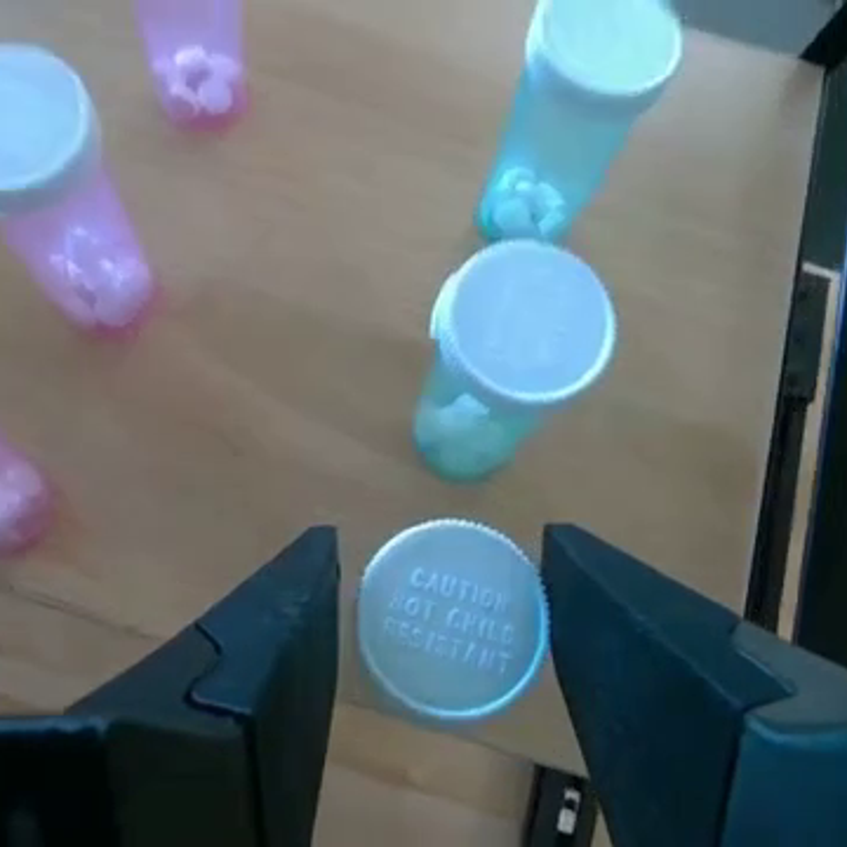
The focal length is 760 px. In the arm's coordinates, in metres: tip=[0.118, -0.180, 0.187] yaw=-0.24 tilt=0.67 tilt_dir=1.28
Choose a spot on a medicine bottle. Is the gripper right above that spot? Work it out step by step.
Medicine bottle: pixel (450, 617)
Where the gripper would land: (454, 553)
Error right in the image ≈ -0.002 m
Error up in the image ≈ -0.009 m
Image right, in the arm's axes = (cos(yaw), sin(yaw)) = (cos(-0.24), sin(-0.24)) = (0.971, -0.238)
Image up, in the arm's axes = (-sin(yaw), cos(yaw)) = (0.238, 0.971)
Move = error right × image right + error up × image up = -0.002 × (0.971, -0.238) + (-0.009) × (0.238, 0.971) = (-0.004, -0.008) m
New position = tip + move = (0.118, -0.180) + (-0.004, -0.008) = (0.114, -0.188) m
Length of the move = √((-0.004)² + (-0.008)²) = 0.009 m
Lined up (within 0.02 m)? 0.009 < 0.02, so yes
